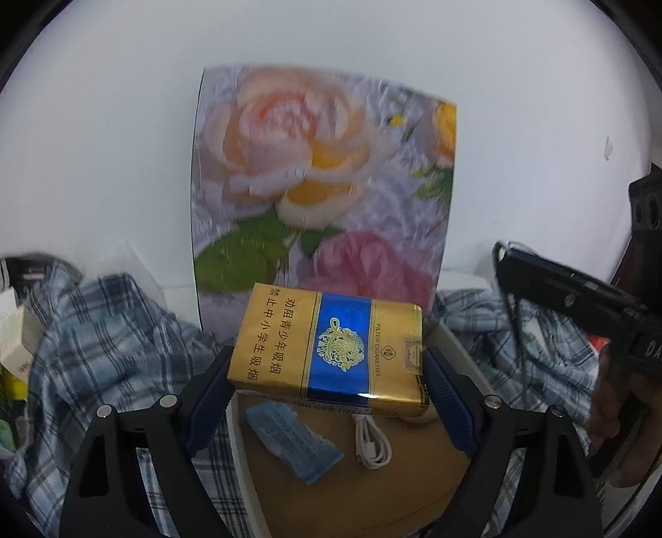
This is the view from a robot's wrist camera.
**Question:** In this photo, does the point at [324, 139] lie less than 10 centimeters from the point the shot was taken from? Write 1 for yes and 0 for no.
**Answer:** 0

**Question:** Find the real distance, not the image one, between the tray at [244, 467] and the point at [305, 110]. (in cm) Leave out the unit.
**Answer:** 31.4

**Question:** Which one is deeper in the image, the tray at [244, 467] or the point at [263, 308]?
**Answer:** tray at [244, 467]

**Question:** What's the camera depth reading for the point at [305, 110], in cm? Leave out the unit.
**Answer:** 21.1

**Question:** Now find how far the point at [142, 116] is from the point at [180, 154]. (in cm) Leave out the unit.
**Answer:** 7.5

